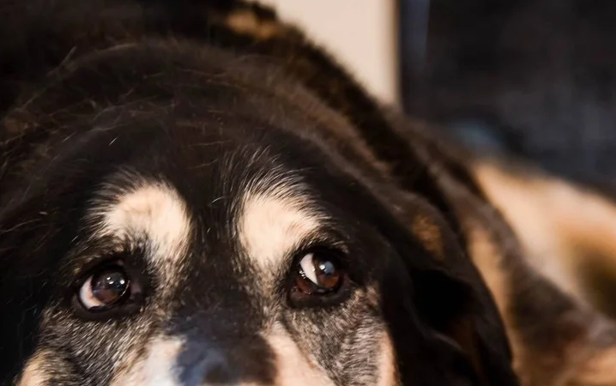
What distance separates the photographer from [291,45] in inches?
87.8

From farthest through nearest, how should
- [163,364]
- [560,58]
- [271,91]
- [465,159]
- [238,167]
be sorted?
[560,58] → [465,159] → [271,91] → [238,167] → [163,364]

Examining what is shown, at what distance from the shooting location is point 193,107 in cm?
168

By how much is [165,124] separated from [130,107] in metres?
0.10

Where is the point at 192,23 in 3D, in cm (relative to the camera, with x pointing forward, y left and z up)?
(213, 21, 31)

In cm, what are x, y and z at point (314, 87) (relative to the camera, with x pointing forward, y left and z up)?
(215, -1, 20)

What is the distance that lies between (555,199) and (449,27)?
8.28 m

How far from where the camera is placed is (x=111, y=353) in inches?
55.9

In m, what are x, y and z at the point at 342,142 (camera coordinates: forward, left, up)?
(1.89, -0.06, 0.08)

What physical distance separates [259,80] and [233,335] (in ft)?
2.32

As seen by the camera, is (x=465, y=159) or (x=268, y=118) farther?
(x=465, y=159)

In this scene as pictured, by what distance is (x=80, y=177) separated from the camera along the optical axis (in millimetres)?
1521

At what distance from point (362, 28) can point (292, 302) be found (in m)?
2.14

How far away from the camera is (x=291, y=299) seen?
1492 mm

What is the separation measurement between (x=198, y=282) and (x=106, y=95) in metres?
0.45

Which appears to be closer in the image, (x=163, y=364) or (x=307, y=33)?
(x=163, y=364)

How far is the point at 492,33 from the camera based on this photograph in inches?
437

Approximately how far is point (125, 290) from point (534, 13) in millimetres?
10208

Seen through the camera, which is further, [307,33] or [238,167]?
[307,33]

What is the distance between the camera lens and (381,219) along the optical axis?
1650mm

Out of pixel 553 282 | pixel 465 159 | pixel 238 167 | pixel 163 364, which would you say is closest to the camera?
pixel 163 364

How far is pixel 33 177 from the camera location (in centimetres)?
158

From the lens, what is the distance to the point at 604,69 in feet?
36.4
